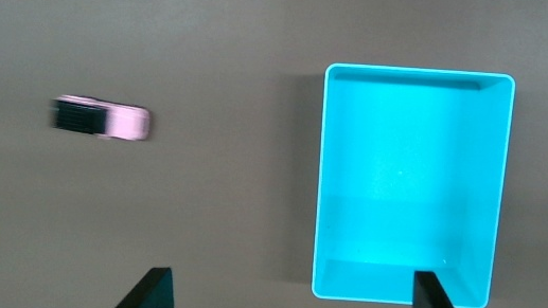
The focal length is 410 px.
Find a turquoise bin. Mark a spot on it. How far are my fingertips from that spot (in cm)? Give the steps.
Where the fingertips would meet: pixel (296, 278), depth: about 16.4 cm
Turquoise bin: pixel (417, 138), depth: about 62.7 cm
Ahead = object depth - fingertip depth = 62.7 - 16.4 = 46.3 cm
Right of the fingertips: about 15.3 cm
Down from the fingertips: about -4.7 cm
Straight-line distance = sqrt(ahead^2 + right^2 + down^2) = sqrt(46.3^2 + 15.3^2 + (-4.7)^2) = 49.0 cm
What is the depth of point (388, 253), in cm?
65.0
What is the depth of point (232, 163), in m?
0.643
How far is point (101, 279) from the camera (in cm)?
67.4
